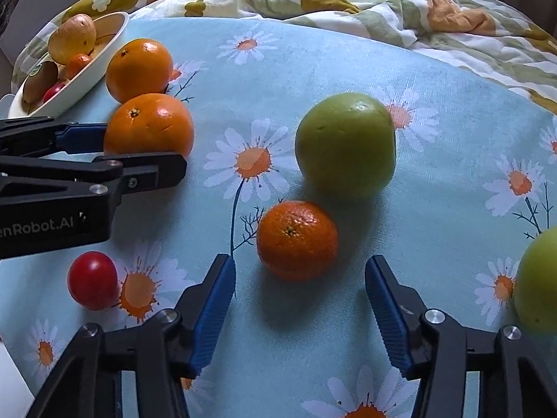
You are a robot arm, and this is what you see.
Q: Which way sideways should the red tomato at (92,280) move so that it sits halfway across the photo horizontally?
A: right
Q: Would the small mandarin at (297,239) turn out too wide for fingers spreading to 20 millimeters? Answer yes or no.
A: yes
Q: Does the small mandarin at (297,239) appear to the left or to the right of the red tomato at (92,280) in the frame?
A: right
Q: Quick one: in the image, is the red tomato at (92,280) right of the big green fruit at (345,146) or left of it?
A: left
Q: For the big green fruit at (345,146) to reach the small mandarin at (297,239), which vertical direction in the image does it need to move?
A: down
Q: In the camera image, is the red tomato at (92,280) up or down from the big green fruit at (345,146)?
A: down
